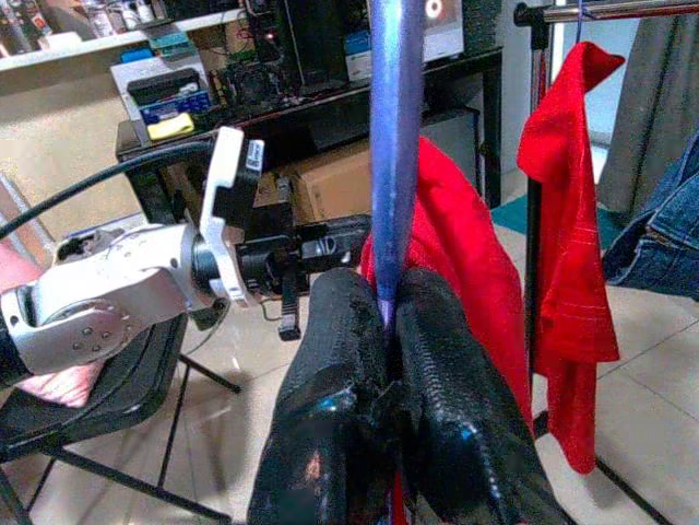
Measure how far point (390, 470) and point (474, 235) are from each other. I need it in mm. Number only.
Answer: 96
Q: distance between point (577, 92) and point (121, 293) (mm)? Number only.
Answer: 557
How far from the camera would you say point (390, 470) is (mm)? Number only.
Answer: 63
